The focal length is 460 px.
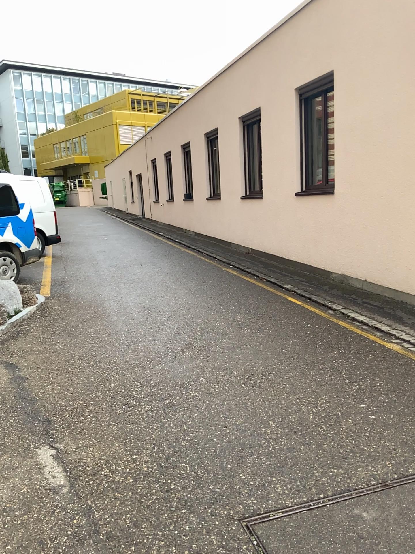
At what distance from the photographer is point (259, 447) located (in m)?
2.75

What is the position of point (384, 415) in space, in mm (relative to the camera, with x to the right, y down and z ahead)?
(1204, 976, 3107)

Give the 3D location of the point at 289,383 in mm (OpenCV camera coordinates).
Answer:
(656, 885, 3631)

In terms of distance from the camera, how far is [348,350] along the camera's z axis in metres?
4.34

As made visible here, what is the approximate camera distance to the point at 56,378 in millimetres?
3771

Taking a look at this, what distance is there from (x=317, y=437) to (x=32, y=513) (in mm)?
1658

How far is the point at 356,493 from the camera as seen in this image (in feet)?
7.64

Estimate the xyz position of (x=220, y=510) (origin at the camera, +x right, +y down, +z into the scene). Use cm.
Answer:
(7, 116, 223)

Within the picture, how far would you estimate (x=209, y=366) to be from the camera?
4.00m

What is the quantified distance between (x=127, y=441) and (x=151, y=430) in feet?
0.60

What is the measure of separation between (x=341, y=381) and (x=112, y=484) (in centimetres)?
200

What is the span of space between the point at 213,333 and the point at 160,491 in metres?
2.50

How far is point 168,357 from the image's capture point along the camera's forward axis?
13.8 ft

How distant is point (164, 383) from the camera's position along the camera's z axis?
12.0 feet

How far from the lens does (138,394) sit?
3484 mm

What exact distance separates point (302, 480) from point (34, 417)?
1.84m

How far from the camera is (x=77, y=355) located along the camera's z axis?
4.29m
